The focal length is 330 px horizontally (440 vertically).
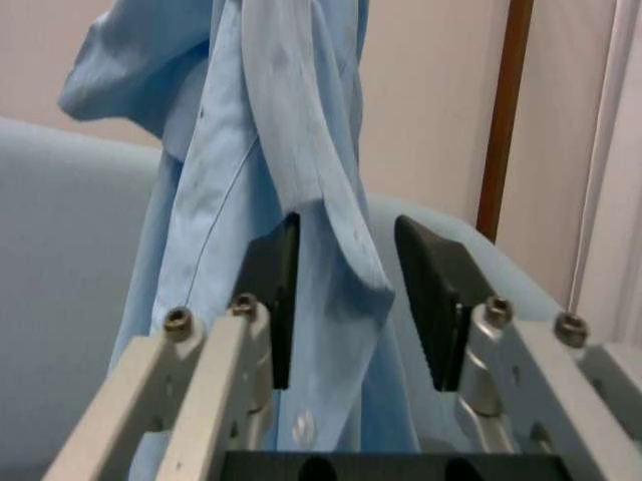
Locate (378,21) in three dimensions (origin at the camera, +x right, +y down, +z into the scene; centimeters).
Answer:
(12.8, -35.2, 69.0)

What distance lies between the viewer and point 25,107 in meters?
0.51

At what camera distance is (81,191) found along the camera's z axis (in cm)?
46.7

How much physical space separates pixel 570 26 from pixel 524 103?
19.8 cm

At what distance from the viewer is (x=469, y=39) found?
76.4 cm

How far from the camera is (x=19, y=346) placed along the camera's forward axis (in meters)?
0.46

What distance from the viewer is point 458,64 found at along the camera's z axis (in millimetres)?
759

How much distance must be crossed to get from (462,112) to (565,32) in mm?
378

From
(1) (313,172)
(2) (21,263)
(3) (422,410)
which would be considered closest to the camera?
(1) (313,172)

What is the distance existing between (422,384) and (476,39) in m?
0.61

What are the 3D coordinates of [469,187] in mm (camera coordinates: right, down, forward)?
(376, -101, 804)

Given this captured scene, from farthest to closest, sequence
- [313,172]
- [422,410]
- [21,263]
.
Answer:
[422,410]
[21,263]
[313,172]

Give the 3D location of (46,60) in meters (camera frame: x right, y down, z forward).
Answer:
(-0.422, -0.212, 0.502)

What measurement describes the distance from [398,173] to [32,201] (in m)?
0.66

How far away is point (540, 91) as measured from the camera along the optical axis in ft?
2.84

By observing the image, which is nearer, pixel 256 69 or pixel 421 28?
pixel 256 69

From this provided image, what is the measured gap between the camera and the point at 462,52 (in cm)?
76.0

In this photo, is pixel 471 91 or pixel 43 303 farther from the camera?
pixel 471 91

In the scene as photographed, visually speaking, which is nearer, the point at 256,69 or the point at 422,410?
the point at 256,69

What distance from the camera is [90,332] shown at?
484 mm

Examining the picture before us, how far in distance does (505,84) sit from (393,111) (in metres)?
0.33

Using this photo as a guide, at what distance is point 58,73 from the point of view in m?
0.51

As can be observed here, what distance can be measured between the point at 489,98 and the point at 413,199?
0.27 m
